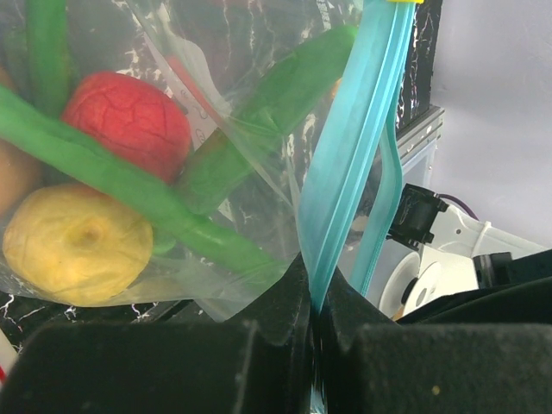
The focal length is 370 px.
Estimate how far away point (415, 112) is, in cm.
68.3
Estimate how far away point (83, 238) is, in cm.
19.0
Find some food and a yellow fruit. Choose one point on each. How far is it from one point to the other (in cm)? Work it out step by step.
Food: at (118, 109), depth ≈ 19.7 cm
Yellow fruit: at (77, 241), depth ≈ 18.8 cm
Difference in the image plane ≈ 7.1 cm
Depth difference = 19.7 - 18.8 = 0.9 cm
Distance = √(difference in the image plane² + depth difference²) = √(7.1² + 0.9²) = 7.2 cm
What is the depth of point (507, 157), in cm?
72.9
